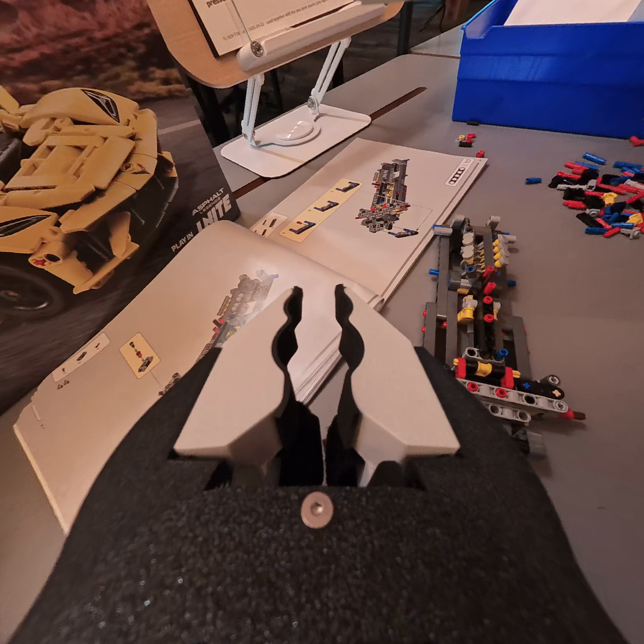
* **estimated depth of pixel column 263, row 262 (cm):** 26
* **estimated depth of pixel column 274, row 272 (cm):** 26
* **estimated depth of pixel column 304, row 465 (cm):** 18
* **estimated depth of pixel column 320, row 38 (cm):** 31
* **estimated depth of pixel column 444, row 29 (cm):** 303
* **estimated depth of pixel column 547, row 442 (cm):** 17
